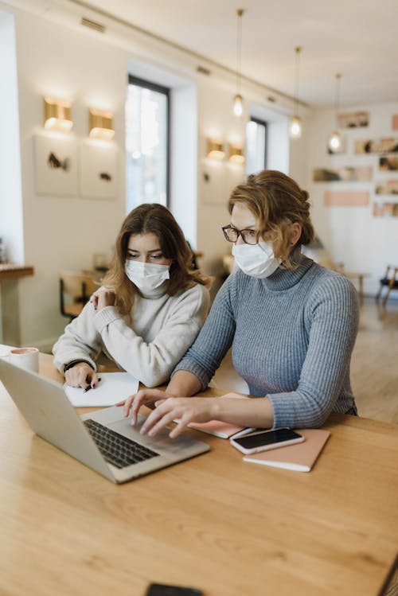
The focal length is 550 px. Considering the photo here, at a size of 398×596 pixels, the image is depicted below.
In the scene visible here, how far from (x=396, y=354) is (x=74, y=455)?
179 inches

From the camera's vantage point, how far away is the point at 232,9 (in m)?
4.77

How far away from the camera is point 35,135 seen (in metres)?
4.61

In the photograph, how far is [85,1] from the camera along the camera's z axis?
4645mm

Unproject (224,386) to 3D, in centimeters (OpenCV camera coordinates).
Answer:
(18, 62, 386)

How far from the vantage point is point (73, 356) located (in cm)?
170

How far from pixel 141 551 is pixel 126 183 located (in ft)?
18.1

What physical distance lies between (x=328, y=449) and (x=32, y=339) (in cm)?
405

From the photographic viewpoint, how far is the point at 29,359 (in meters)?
1.64

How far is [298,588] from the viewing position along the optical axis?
743 millimetres

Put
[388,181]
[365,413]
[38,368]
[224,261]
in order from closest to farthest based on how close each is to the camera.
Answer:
[38,368] < [365,413] < [224,261] < [388,181]

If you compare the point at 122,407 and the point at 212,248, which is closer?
the point at 122,407

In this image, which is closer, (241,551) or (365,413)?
(241,551)

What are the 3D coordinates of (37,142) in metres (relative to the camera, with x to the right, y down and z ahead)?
(-1.36, -1.31, 4.61)

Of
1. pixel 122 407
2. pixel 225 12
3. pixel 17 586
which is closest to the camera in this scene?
pixel 17 586

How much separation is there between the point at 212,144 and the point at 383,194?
10.7 ft

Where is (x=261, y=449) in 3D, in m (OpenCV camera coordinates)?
(0.13, 0.32, 1.15)

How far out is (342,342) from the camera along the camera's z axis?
1.32 meters

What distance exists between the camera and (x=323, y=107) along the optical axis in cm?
895

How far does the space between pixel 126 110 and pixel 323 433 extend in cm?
542

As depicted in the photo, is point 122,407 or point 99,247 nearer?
point 122,407

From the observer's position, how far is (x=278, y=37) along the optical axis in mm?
5477

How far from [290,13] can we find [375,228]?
462 centimetres
